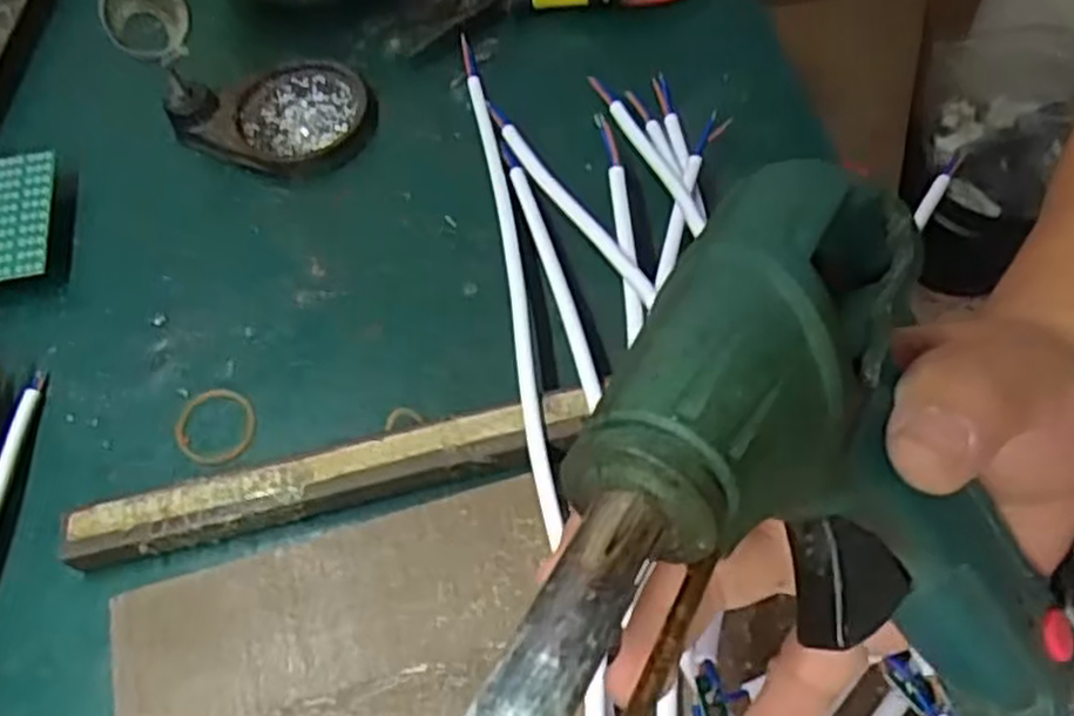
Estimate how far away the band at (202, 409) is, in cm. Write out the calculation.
Endpoints: (173, 429), (257, 429)
Physical size ~ 3.3 cm
Apparent size = 257 - 173 = 84 px
Focal length ~ 870 px
Distance from the camera = focal length * physical size / apparent size = 870 * 3.3 / 84 = 34.2 cm
